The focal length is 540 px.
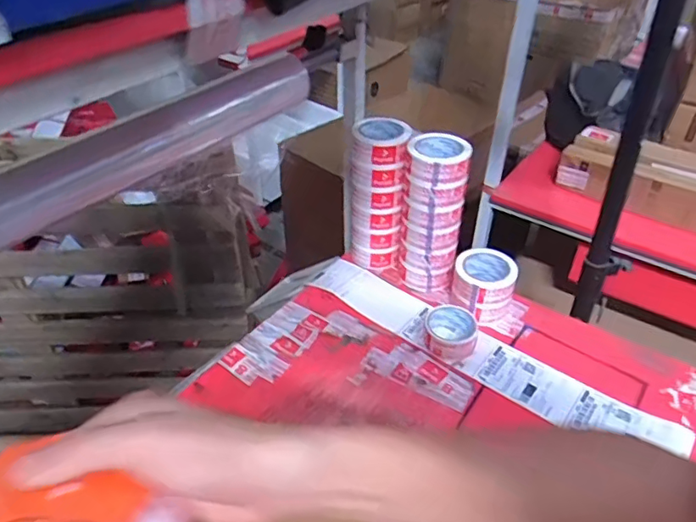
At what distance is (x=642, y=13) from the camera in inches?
74.66

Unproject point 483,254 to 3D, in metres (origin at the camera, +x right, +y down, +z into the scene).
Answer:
(0.253, -0.012, 1.006)

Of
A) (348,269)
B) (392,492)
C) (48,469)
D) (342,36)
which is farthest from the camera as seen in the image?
(348,269)

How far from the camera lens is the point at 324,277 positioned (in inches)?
43.02

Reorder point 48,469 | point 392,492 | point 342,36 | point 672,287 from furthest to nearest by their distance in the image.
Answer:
point 672,287, point 342,36, point 392,492, point 48,469

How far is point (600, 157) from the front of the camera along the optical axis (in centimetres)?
128.1

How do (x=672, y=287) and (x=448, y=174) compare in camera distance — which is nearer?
(x=448, y=174)

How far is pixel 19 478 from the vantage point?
0.251 meters

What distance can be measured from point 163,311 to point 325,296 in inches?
23.17

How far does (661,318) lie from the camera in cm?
132.7

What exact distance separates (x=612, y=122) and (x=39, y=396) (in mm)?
1797

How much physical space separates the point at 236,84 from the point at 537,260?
3.803 feet

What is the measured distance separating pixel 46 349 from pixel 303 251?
87.0 cm

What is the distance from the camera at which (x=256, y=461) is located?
27.1 centimetres

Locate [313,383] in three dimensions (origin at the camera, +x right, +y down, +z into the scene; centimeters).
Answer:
(-5.7, 20.0, 88.3)

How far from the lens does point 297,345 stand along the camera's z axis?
3.120ft

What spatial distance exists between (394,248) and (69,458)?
2.824 ft

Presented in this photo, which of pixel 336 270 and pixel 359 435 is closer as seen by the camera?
pixel 359 435

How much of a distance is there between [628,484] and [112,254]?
126.8 centimetres

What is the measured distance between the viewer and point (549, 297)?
1643 millimetres

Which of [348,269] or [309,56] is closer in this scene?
[309,56]

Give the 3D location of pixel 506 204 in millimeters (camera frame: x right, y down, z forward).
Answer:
(392, -139, 1336)

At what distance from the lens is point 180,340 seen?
1.542 metres
